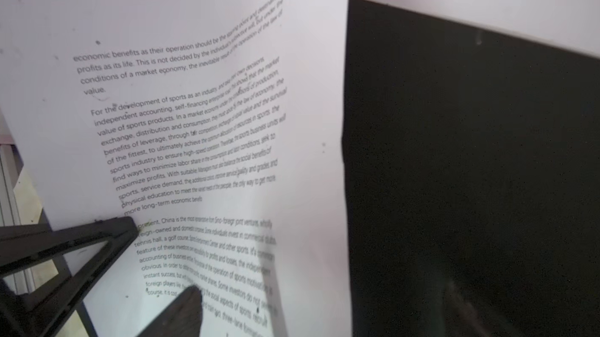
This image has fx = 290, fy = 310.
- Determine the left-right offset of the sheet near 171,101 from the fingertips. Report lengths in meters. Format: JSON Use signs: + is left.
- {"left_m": 0.086}
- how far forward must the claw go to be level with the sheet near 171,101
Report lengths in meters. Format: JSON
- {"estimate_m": 0.100}
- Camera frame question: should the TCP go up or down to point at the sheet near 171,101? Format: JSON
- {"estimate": "up"}
